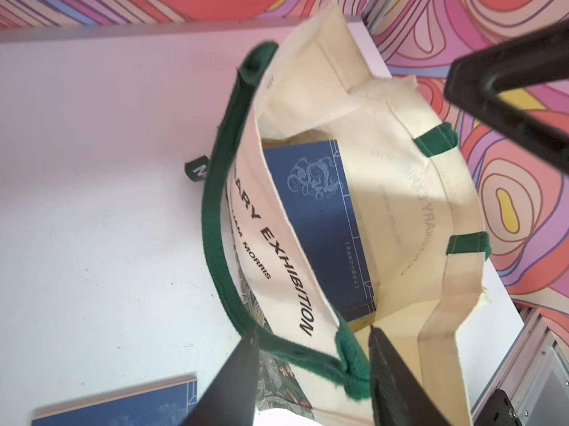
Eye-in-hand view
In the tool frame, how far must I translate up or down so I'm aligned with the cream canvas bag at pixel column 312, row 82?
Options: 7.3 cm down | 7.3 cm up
7.3 cm up
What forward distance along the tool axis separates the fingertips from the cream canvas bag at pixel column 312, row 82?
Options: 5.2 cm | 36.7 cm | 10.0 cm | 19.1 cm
19.1 cm
